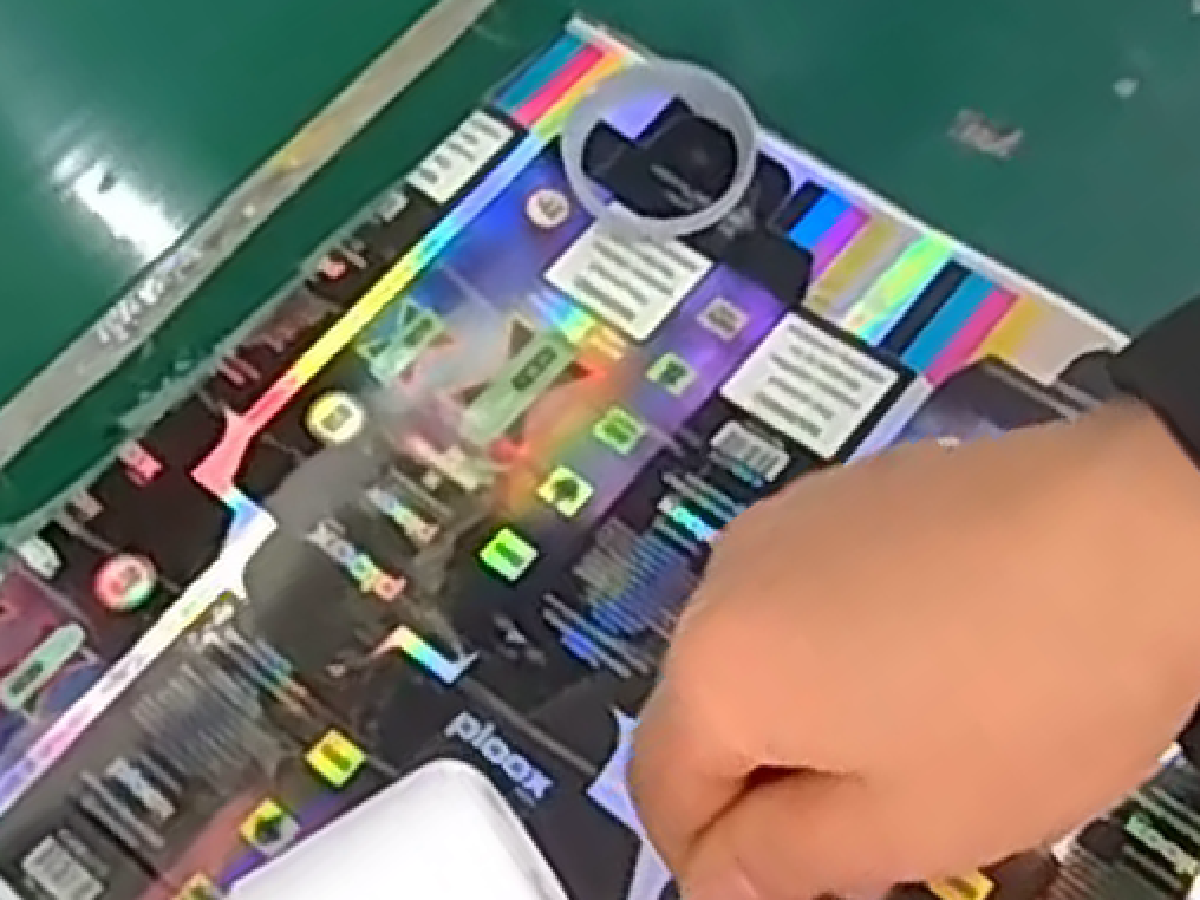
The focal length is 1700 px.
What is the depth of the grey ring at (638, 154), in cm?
52.9
